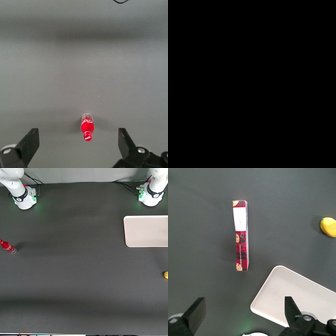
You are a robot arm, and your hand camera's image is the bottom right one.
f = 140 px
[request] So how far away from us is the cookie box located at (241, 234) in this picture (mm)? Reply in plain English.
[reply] The camera is separated from the cookie box located at (241, 234) by 448 mm.
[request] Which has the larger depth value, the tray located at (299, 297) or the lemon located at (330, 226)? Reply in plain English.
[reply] Checking the tray located at (299, 297) against the lemon located at (330, 226), the farther from the camera turns out to be the tray.
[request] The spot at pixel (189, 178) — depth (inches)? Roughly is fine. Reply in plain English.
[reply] From the viewpoint of this photo, the spot at pixel (189, 178) is 19 in away.
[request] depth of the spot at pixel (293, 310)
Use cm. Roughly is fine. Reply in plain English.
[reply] The spot at pixel (293, 310) appears at a camera distance of 12 cm.
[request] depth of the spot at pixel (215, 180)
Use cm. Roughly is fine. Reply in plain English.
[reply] The spot at pixel (215, 180) lies at roughly 48 cm from the camera.
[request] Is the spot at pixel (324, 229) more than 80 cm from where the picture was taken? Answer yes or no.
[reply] no
